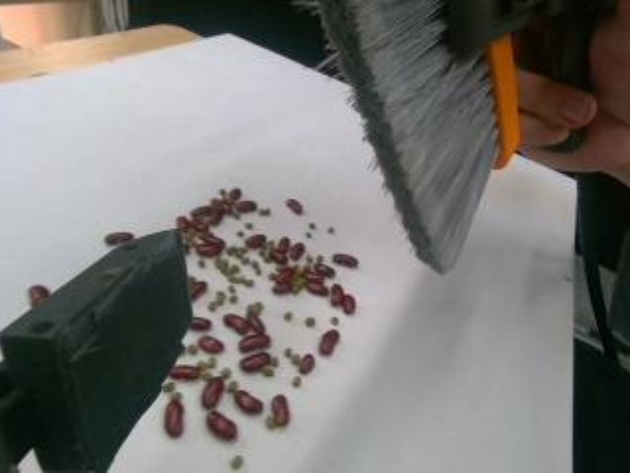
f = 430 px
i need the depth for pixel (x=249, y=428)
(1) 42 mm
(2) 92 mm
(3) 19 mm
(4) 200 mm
4
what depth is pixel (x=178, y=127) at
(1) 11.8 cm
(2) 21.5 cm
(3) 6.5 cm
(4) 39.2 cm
4
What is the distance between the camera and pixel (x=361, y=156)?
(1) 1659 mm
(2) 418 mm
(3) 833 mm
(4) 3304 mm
2
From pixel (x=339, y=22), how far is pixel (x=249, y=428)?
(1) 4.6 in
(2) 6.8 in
2
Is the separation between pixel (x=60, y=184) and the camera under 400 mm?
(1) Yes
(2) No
1
